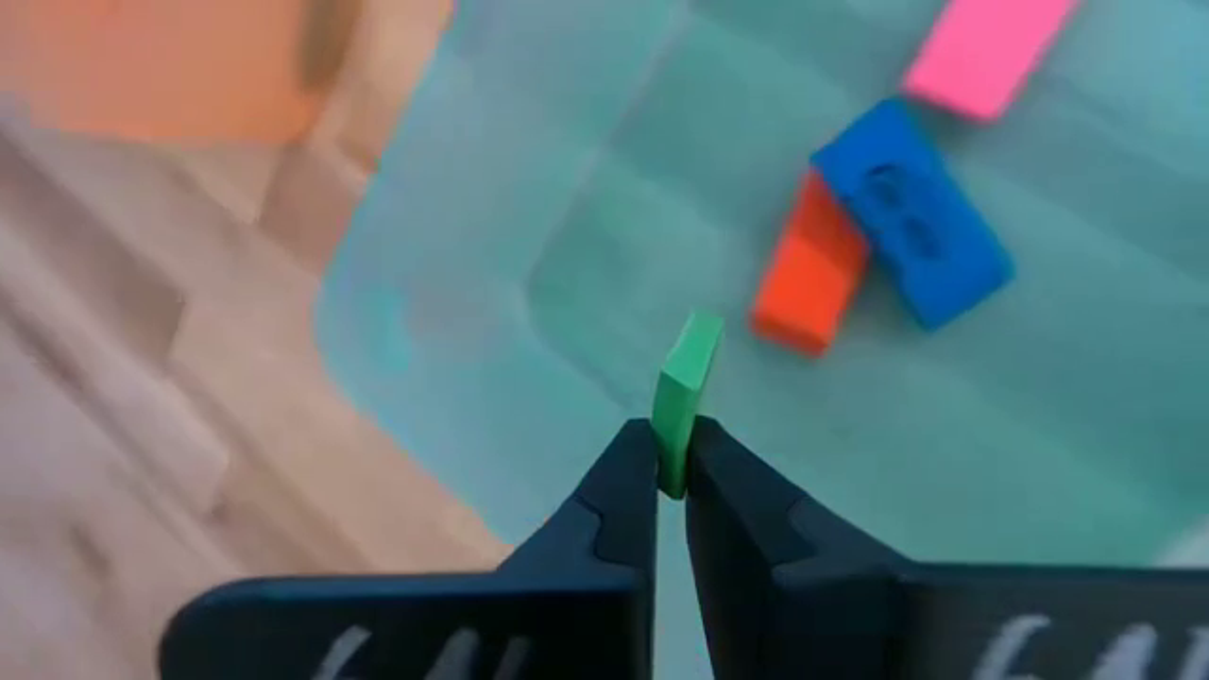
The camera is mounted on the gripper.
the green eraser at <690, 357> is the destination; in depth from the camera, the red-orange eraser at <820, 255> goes closer
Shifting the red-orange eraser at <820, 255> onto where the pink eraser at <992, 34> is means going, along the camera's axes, 1 inch right, 2 inches up and 1 inch back.
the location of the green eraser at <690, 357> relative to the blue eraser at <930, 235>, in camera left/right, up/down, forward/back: 2 inches left, 1 inch down and 1 inch back
